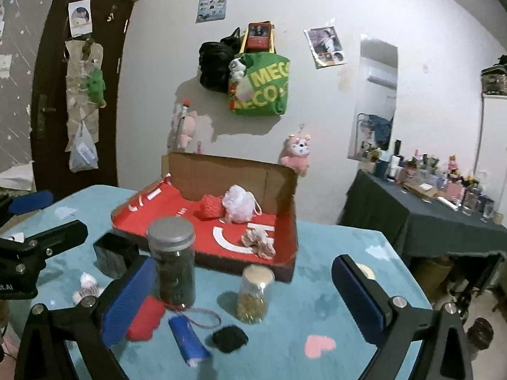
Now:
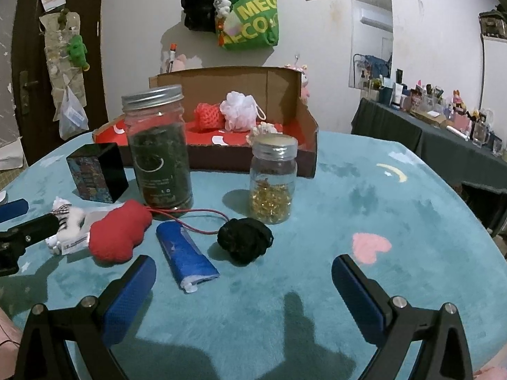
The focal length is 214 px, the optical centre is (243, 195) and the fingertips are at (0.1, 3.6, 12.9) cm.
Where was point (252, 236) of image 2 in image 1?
[234, 340]
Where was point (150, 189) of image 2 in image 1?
[165, 293]
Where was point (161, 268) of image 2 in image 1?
[173, 348]
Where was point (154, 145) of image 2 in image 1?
[171, 269]
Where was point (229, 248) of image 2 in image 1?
[218, 343]
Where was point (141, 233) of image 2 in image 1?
[158, 321]
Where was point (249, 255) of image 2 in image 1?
[231, 348]
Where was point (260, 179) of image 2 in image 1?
[246, 292]
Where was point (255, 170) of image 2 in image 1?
[244, 284]
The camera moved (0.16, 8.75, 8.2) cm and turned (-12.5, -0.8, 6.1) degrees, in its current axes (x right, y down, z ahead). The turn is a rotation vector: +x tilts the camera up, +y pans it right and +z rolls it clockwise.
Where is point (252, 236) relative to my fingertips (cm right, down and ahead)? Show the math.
Match in image 1: (234, 340)
Lens distortion: too large to triangulate
Depth by eye ≈ 15.5 cm
Right of the camera = (x - centre x) · depth / focal length = (252 - 243) · 15.5 / 214 = 0.7 cm
Down from the camera = (y - centre y) · depth / focal length = (236 - 195) · 15.5 / 214 = 3.0 cm
From the fingertips = (right, down, depth) - fingertips = (0.7, 3.0, 15.5) - (0.1, 3.6, 12.9) = (0.6, -0.6, 2.6) cm
Between the fingers? no
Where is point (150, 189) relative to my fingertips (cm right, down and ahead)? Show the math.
Match in image 1: (165, 293)
Lens distortion: too large to triangulate
Depth by eye ≈ 18.8 cm
Right of the camera ≈ -8.7 cm
Down from the camera ≈ -0.6 cm
From the fingertips = (right, down, depth) - fingertips = (-8.7, -0.6, 18.8) - (0.1, 3.6, 12.9) = (-8.8, -4.2, 5.9) cm
Between the fingers? no
